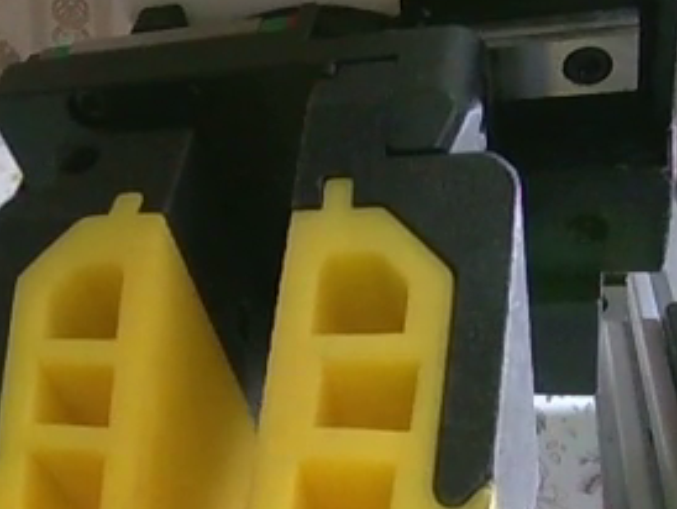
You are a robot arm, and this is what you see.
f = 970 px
**what is distance of the spot at pixel column 327, row 337 to the camera**
10.7 centimetres

**How far from the spot at pixel column 223, row 193 is the spot at pixel column 599, row 280?**
5.7 centimetres

**Please tell me the depth of the spot at pixel column 569, row 458 as seen from the camera.**
39.3 centimetres

**Estimate the camera's range to the spot at pixel column 599, row 280.**
14.9 centimetres

